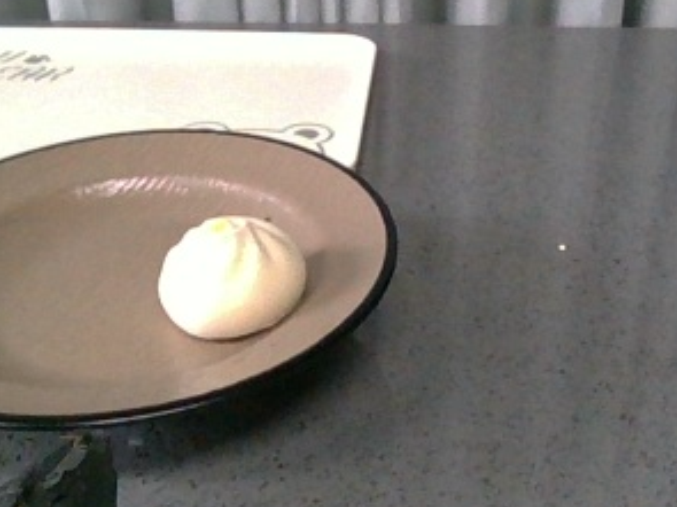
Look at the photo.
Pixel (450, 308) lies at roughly 41.5 cm from the camera.
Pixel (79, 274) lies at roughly 41.1 cm from the camera.
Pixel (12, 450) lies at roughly 34.3 cm from the camera.
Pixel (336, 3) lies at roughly 80.6 cm from the camera.
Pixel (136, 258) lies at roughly 41.9 cm from the camera.
